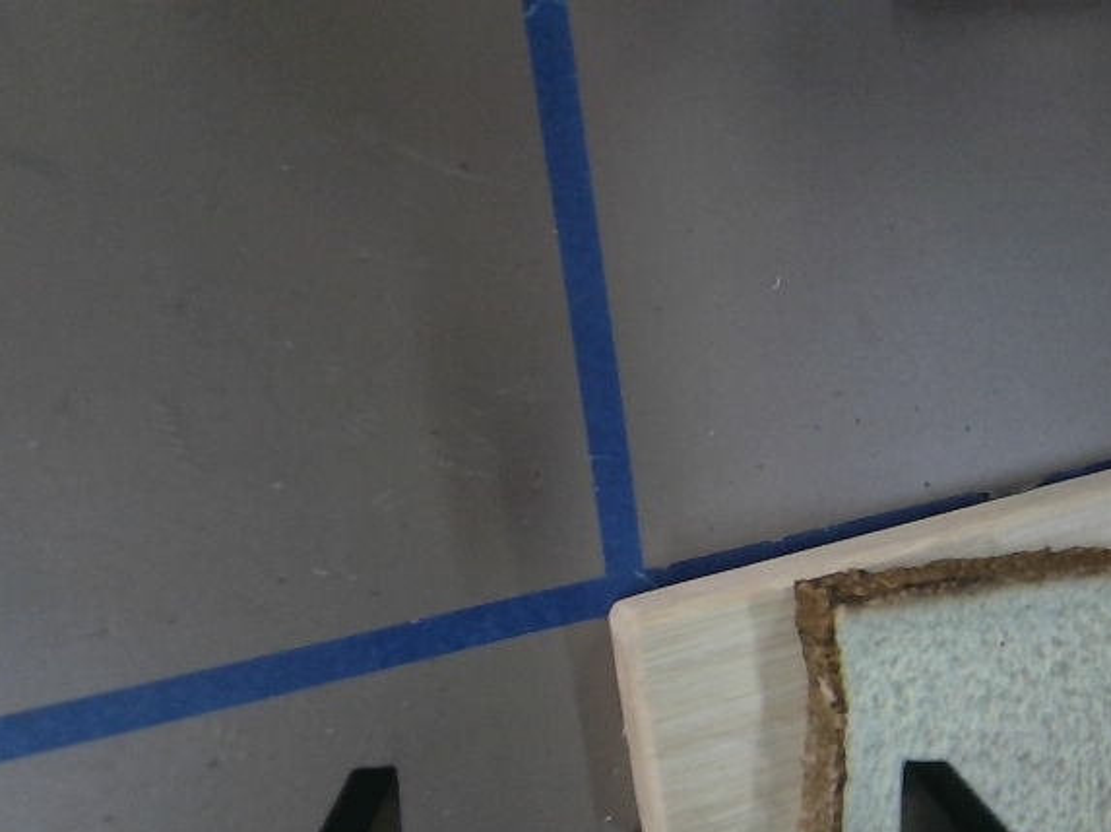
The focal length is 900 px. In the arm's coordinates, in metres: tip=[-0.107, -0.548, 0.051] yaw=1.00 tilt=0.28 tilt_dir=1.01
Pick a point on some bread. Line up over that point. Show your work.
Bread: at (1020, 668)
Going straight down, the gripper lands at: (555, 676)
Offset right in the picture ≈ 0.113 m
Offset up in the picture ≈ -0.002 m
Picture right, in the arm's axes = (cos(yaw), sin(yaw)) = (cos(1.00), sin(1.00)) = (0.540, 0.841)
Picture up, in the arm's axes = (-sin(yaw), cos(yaw)) = (-0.841, 0.540)
Move = offset right × picture right + offset up × picture up = 0.113 × (0.540, 0.841) + (-0.002) × (-0.841, 0.540) = (0.063, 0.094) m
New position = tip + move = (-0.107, -0.548) + (0.063, 0.094) = (-0.044, -0.454) m
Distance to move = √(0.063² + 0.094²) = 0.113 m
Lined up to begin with (within 0.02 m)? 0.113 ≥ 0.02, so no
